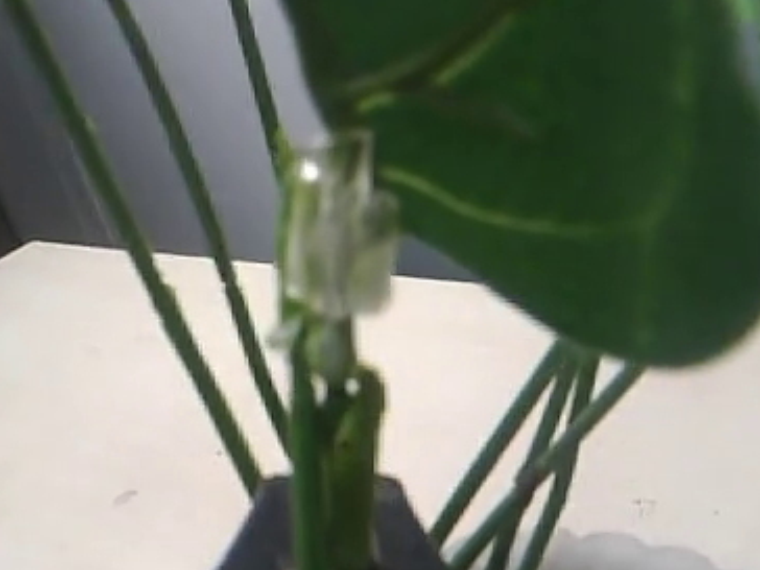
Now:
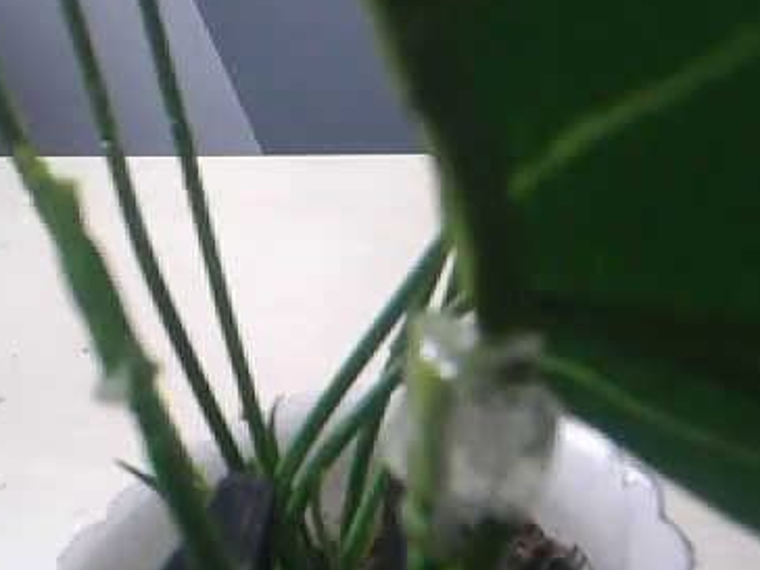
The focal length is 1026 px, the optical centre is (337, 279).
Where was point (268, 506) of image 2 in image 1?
on the gripper
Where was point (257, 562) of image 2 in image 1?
on the gripper
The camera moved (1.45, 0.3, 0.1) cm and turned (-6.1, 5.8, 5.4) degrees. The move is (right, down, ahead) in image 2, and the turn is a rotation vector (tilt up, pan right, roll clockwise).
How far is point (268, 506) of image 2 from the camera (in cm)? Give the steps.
Match in image 1: it moves with the camera, so can't triangulate
Estimated depth ≈ 10.7 cm
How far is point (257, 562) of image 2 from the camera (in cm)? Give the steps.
Match in image 1: it moves with the camera, so can't triangulate
Estimated depth ≈ 9.8 cm
